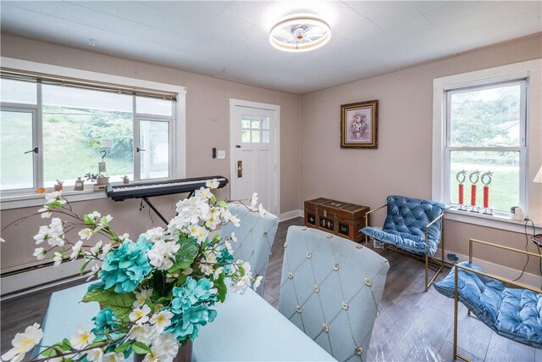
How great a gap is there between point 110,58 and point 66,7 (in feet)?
3.06

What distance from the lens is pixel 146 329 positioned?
1.87 ft

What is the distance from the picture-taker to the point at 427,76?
3055 mm

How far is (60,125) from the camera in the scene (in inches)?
102

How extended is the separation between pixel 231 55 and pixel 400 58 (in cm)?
196

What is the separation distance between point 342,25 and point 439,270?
2671 mm

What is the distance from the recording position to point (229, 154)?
3.84 metres

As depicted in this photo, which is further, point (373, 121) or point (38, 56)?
point (373, 121)

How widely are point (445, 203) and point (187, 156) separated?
130 inches

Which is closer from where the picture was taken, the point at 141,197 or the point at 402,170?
the point at 141,197

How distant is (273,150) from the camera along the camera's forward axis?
4457mm

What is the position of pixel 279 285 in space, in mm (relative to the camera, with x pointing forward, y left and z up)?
(2498, -81, -1045)

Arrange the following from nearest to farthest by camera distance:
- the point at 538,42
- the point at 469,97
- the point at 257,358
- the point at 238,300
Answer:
the point at 257,358
the point at 238,300
the point at 538,42
the point at 469,97

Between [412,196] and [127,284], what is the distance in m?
3.47

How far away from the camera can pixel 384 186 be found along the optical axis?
141 inches

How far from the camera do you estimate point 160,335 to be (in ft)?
1.91

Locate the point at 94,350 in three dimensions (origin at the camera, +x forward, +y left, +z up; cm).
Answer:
(51, 36, -35)

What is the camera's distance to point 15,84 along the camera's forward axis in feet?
7.73

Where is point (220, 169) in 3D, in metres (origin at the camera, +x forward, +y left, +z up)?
(3.77, 0.76, 0.17)

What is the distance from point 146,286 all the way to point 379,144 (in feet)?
11.7

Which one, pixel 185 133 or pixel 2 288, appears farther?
pixel 185 133

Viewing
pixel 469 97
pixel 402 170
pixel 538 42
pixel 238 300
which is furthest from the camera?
pixel 402 170

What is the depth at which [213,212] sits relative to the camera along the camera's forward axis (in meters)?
0.76
